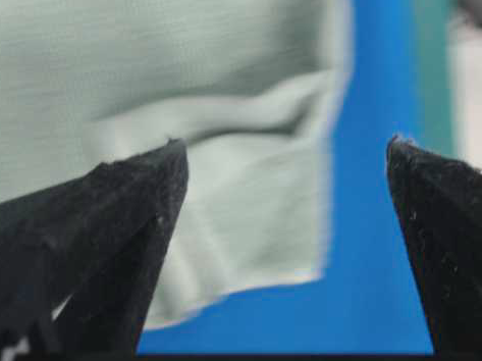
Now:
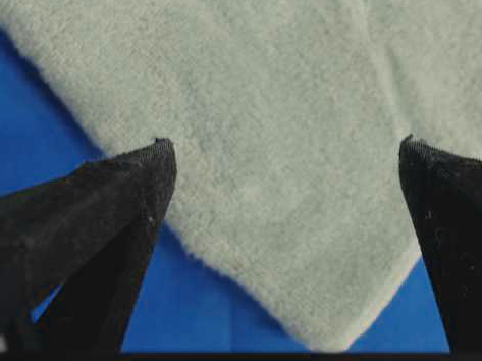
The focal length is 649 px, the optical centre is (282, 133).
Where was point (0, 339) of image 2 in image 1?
on the gripper
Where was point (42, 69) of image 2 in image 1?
out of view
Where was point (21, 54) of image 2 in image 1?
out of view
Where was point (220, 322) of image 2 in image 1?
out of view
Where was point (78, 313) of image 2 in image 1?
on the gripper
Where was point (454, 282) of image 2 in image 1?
on the gripper
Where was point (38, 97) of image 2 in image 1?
out of view
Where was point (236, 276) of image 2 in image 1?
out of view
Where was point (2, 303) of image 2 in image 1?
on the gripper
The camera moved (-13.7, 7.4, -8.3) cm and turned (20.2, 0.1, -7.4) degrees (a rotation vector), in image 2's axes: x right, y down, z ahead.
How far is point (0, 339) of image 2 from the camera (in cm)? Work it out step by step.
In image 1: it moves with the camera, so can't triangulate
Depth by eye ≈ 8.8 cm
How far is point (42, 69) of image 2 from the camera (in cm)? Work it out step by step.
In image 1: out of view, so can't triangulate
Depth by eye ≈ 25.3 cm
